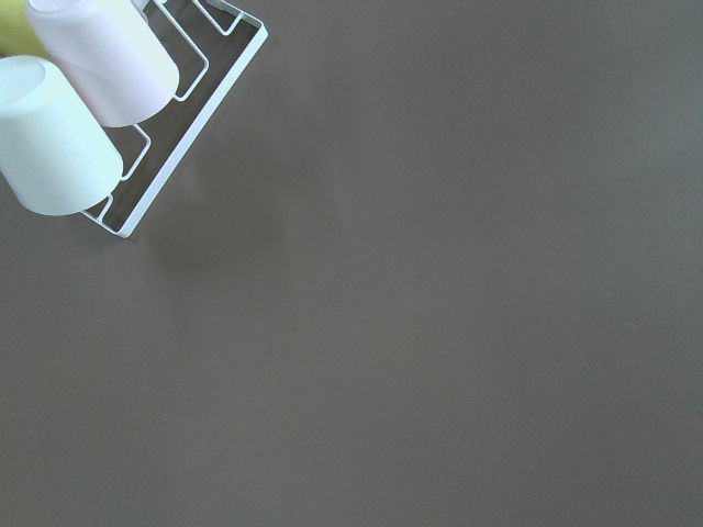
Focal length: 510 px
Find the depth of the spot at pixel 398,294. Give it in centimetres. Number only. 40.1
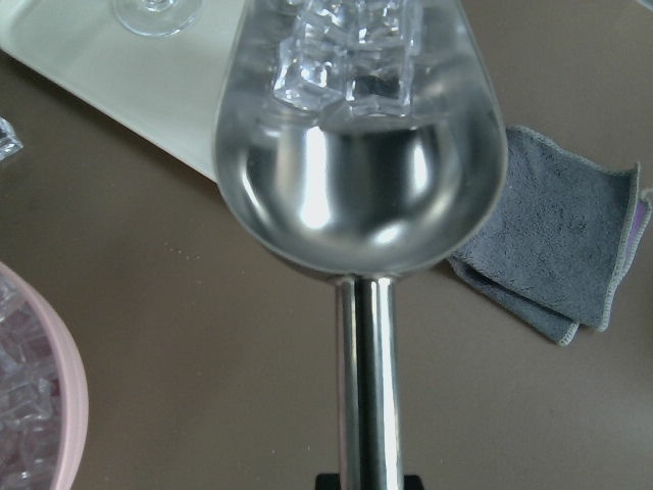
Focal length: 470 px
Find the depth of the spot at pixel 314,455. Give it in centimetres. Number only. 31.1
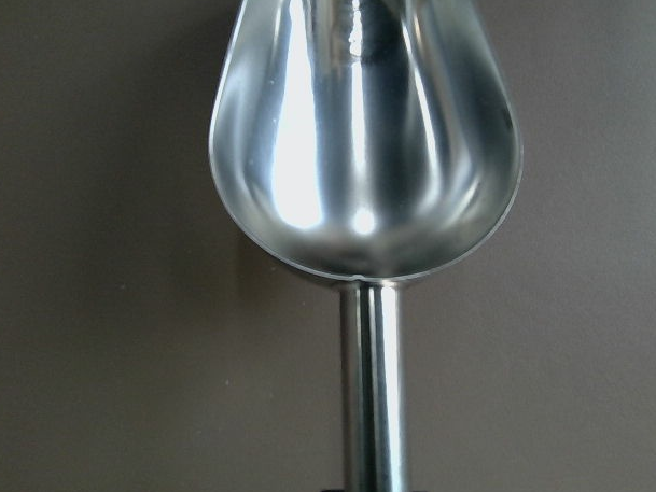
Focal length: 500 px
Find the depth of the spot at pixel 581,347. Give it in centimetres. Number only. 21.6
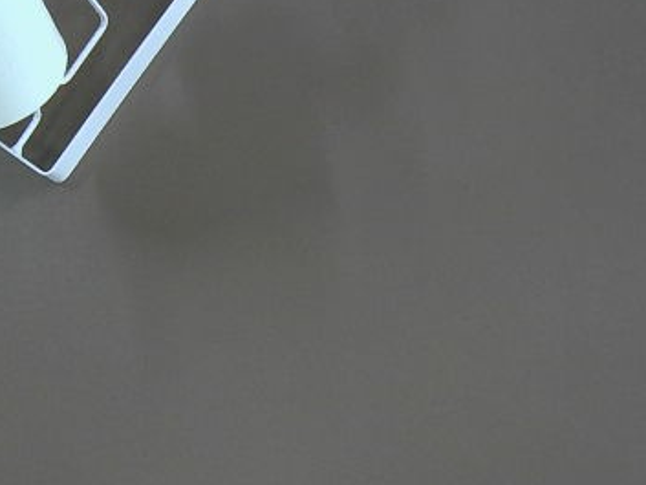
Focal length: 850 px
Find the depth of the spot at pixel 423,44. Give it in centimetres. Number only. 42.4
